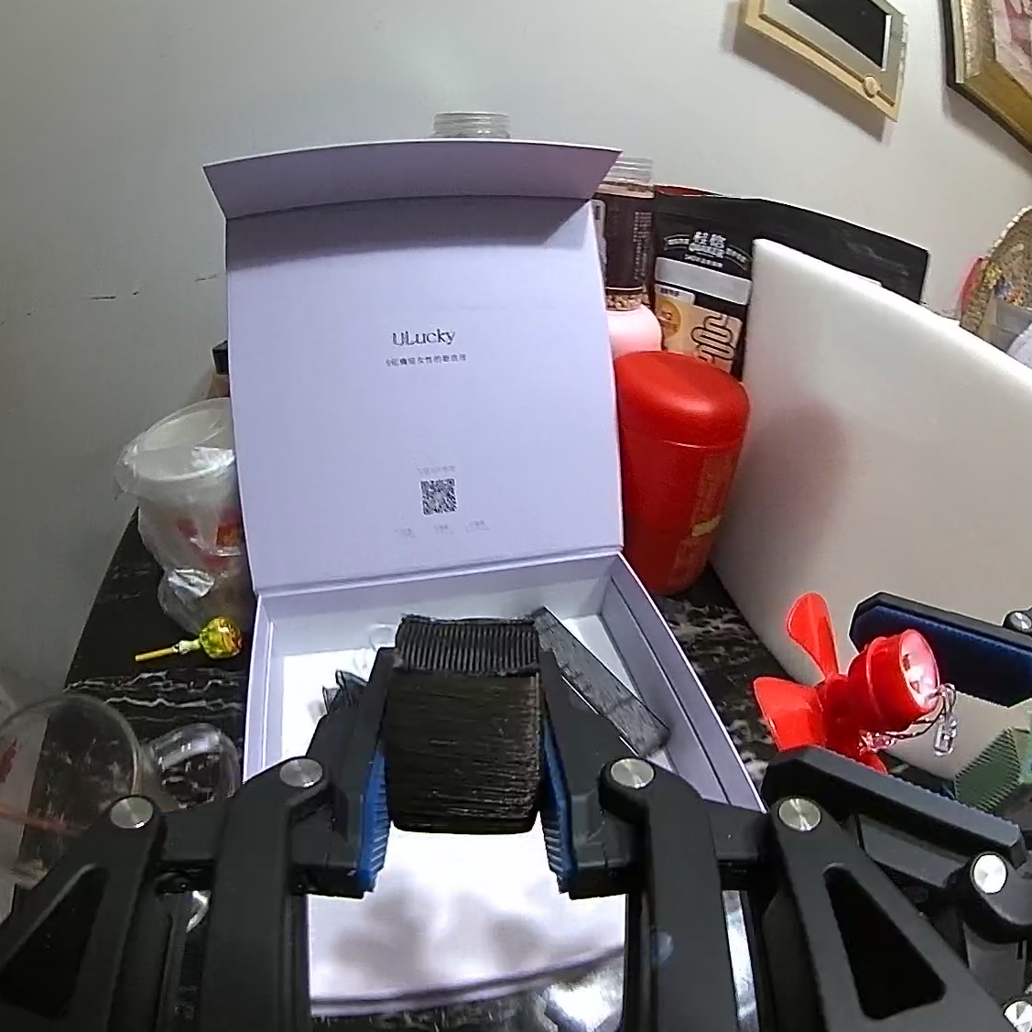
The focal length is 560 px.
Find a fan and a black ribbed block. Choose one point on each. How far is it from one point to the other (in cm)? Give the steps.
Fan: at (864, 679), depth ~ 8.5 cm
Black ribbed block: at (463, 725), depth ~ 8.6 cm
Offset across the image ~ 7.7 cm
Depth offset = 8.6 - 8.5 = 0.1 cm
Distance = sqrt(offset across the image**2 + depth offset**2) = sqrt(7.7**2 + 0.1**2) = 7.7 cm
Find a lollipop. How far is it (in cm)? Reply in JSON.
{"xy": [207, 637], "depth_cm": 33.3}
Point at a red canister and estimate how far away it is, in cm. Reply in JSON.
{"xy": [678, 469], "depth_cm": 32.2}
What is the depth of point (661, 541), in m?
0.355
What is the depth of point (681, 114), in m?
0.383
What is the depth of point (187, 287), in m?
0.416
